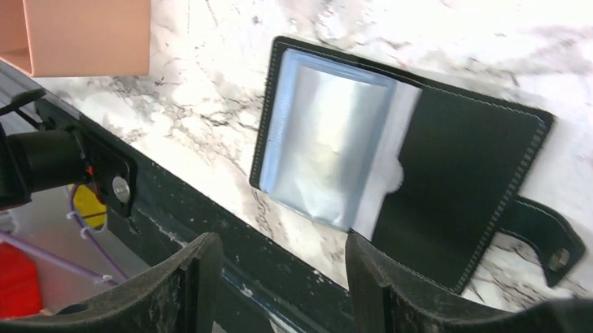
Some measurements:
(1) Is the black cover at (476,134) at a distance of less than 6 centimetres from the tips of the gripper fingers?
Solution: no
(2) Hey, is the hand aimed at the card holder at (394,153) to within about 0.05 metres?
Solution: no
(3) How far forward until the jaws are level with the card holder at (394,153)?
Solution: 2.4 inches
